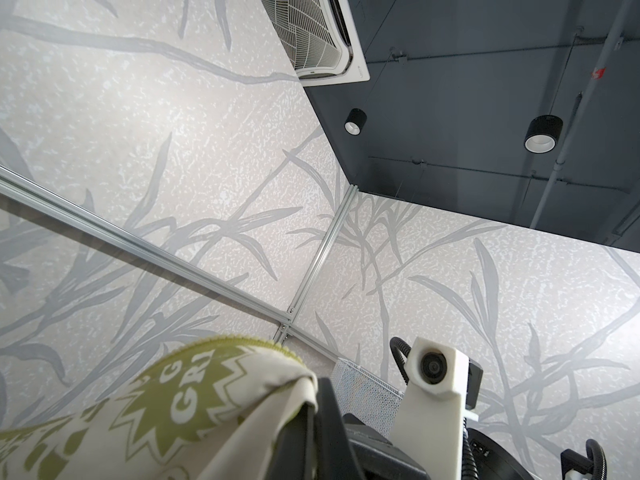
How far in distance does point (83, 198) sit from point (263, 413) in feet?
1.749

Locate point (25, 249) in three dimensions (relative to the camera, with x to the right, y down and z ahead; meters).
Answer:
(-0.448, 0.014, 0.400)

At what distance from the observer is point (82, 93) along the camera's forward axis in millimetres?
407

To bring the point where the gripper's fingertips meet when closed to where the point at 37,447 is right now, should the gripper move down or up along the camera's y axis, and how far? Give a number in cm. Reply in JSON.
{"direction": "down", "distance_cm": 1.8}

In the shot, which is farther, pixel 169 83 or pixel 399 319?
pixel 399 319

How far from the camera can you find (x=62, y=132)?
400mm

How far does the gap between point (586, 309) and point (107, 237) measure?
1.064 m

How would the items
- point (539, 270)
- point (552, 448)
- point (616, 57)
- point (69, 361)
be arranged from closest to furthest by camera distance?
1. point (69, 361)
2. point (552, 448)
3. point (539, 270)
4. point (616, 57)

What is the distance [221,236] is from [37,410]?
434 millimetres

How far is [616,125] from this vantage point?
7.176ft

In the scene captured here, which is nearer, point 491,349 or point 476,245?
point 491,349

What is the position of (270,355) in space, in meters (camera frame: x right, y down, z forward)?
(-0.018, 0.039, 0.097)

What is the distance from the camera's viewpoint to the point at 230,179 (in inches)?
25.82

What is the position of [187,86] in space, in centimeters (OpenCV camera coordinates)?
(-26.2, -28.2, 52.4)

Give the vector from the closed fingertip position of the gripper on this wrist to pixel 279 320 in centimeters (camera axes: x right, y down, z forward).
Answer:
(-13.7, 20.4, 81.7)

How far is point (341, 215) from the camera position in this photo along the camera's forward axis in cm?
107.9

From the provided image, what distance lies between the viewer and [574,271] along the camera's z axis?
723 millimetres

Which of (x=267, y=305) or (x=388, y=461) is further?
(x=267, y=305)

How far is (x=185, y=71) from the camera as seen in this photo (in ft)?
1.680

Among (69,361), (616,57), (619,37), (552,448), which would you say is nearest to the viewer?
(69,361)

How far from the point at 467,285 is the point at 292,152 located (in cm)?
64.2

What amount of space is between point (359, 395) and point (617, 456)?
546mm

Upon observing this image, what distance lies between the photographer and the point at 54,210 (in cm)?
38.9

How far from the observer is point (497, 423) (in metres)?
0.661

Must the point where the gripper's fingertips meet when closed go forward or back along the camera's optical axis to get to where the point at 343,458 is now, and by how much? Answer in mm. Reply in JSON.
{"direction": "back", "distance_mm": 34}

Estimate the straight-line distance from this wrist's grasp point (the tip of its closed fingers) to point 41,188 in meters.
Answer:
0.496

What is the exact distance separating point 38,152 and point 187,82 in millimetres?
264
